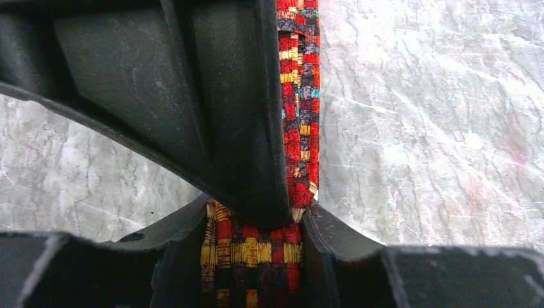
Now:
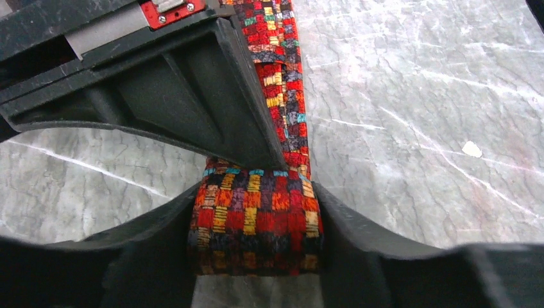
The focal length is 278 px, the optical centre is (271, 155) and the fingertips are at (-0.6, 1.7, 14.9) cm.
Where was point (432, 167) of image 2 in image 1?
[435, 154]
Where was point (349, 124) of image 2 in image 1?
[361, 104]
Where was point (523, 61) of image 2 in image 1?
[536, 59]
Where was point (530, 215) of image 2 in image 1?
[516, 207]
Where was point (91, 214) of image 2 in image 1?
[96, 172]
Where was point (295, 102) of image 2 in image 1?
[310, 76]
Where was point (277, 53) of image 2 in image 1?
[297, 22]
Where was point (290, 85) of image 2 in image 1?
[307, 58]
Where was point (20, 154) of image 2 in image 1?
[17, 103]
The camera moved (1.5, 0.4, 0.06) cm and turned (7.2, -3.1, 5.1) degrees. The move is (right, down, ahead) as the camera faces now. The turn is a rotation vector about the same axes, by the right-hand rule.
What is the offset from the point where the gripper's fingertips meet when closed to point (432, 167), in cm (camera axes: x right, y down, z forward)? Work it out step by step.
Match in image 1: (435, 154)
Lens distortion: small
Without the rotation = (435, 154) rotated by (-7.2, 3.1, -5.1) degrees = (458, 174)
Shift in x = 458 - 432 = 26 px
Pixels from centre = 458 - 271 = 187 px
Depth = (focal length * move right - pixels from centre * move ahead) / shift = (278 * 1.5 - 187 * 0.06) / 26 = (417 - 11.22) / 26 = 405.78 / 26 = 15.6 cm
Right of the camera = (x - centre x) * depth / focal length = (432 - 271) * 15.6 / 278 = 9.0 cm
Down from the camera = (y - centre y) * depth / focal length = (167 - 155) * 15.6 / 278 = 0.7 cm
Offset = (right, down, depth) - fingertips = (9.0, 0.7, 15.6) - (-0.6, 1.7, 14.9) = (9.6, -1.0, 0.7) cm
Between the fingers? no
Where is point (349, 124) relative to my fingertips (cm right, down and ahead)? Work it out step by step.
Match in image 1: (361, 104)
Lens distortion: small
Without the rotation = (361, 104) rotated by (-7.2, 3.1, -5.1) degrees = (373, 130)
Shift in x = 373 - 349 = 24 px
Pixels from centre = 373 - 271 = 102 px
Depth = (focal length * move right - pixels from centre * move ahead) / shift = (278 * 1.5 - 102 * 0.06) / 24 = (417 - 6.12) / 24 = 410.88 / 24 = 17.1 cm
Right of the camera = (x - centre x) * depth / focal length = (349 - 271) * 17.1 / 278 = 4.8 cm
Down from the camera = (y - centre y) * depth / focal length = (124 - 155) * 17.1 / 278 = -1.9 cm
Offset = (right, down, depth) - fingertips = (4.8, -1.9, 17.1) - (-0.6, 1.7, 14.9) = (5.4, -3.6, 2.2) cm
Between the fingers? no
